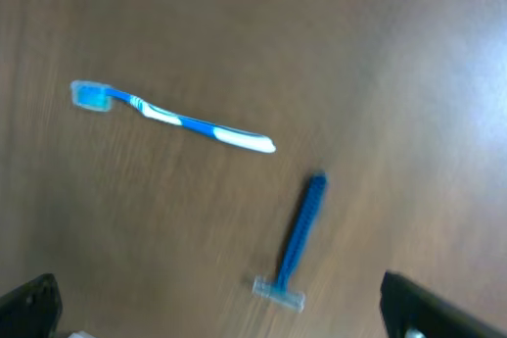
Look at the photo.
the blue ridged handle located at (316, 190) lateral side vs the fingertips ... Right
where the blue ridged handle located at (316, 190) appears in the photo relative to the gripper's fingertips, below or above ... Above
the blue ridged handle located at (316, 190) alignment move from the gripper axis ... Right: 8 cm; down: 5 cm
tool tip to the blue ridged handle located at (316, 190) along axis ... 16 cm
